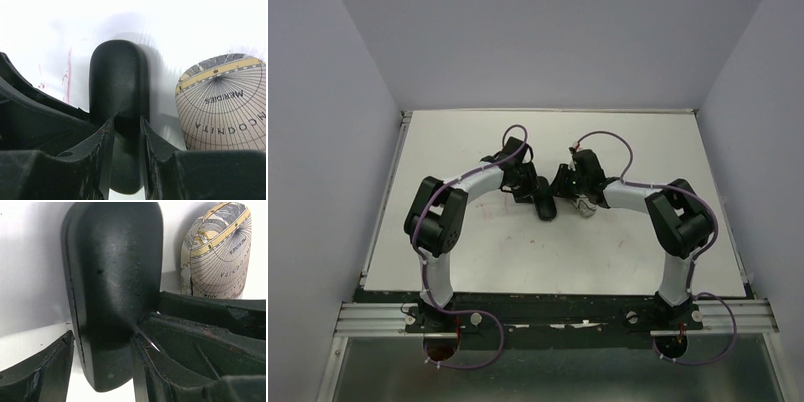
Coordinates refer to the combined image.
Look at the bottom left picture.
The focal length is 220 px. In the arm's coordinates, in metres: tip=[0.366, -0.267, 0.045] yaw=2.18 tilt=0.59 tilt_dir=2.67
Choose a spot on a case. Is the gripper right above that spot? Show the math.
Case: pixel (111, 275)
Going straight down, the gripper lands at: (103, 336)
Error right in the picture ≈ 0.006 m
Error up in the picture ≈ 0.046 m
Picture right, in the arm's axes = (cos(yaw), sin(yaw)) = (cos(2.18), sin(2.18)) = (-0.572, 0.820)
Picture up, in the arm's axes = (-sin(yaw), cos(yaw)) = (-0.820, -0.572)
Move = error right × picture right + error up × picture up = 0.006 × (-0.572, 0.820) + 0.046 × (-0.820, -0.572) = (-0.041, -0.021) m
New position = tip + move = (0.366, -0.267) + (-0.041, -0.021) = (0.325, -0.288) m
Distance to move = √((-0.041)² + (-0.021)²) = 0.046 m
Lined up (within 0.02 m)? 0.046 ≥ 0.02, so no
